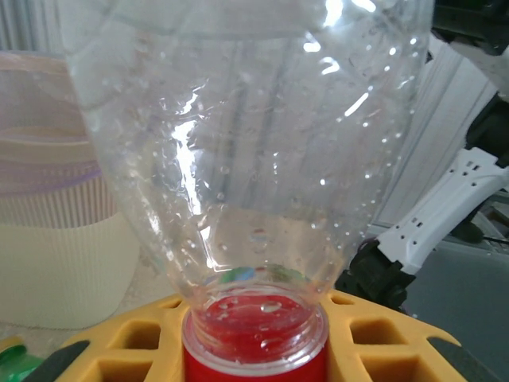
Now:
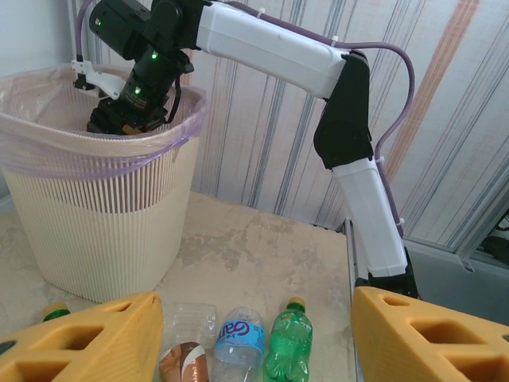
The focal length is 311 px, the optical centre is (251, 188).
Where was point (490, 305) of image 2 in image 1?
[453, 281]
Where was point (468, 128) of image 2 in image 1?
[429, 114]
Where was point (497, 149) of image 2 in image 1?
[454, 133]
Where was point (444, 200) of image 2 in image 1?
[408, 185]
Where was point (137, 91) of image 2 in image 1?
moved
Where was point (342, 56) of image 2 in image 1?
moved
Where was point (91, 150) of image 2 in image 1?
[41, 159]
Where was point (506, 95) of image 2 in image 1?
[462, 81]
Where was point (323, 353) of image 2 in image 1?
hidden
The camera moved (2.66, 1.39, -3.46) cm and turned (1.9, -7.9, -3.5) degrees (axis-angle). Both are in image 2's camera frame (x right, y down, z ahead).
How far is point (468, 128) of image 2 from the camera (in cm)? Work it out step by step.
Same point in image 1: (429, 114)
Lens distortion: small
With the camera's turn undone = (429, 114) rotated by (-1.9, 7.9, 3.5) degrees = (494, 132)
Parallax in x = 494 − 468 = 26 px
Pixels from centre = 494 − 251 = 243 px
Depth = (focal length × move right − pixels from centre × move ahead) ÷ parallax = (311 × 2.66 − 243 × (-3.46)) ÷ 26 = (827.26 − (-840.78)) ÷ 26 = 1668.04 ÷ 26 = 64.2 cm
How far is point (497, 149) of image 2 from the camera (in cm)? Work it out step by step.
Same point in image 1: (454, 133)
Lens distortion: small
With the camera's turn undone = (454, 133) rotated by (-1.9, 7.9, 3.5) degrees = (524, 153)
Parallax in x = 524 − 497 = 27 px
Pixels from centre = 524 − 251 = 273 px
Depth = (focal length × move right − pixels from centre × move ahead) ÷ parallax = (311 × 2.66 − 273 × (-3.46)) ÷ 27 = (827.26 − (-944.58)) ÷ 27 = 1771.84 ÷ 27 = 65.6 cm
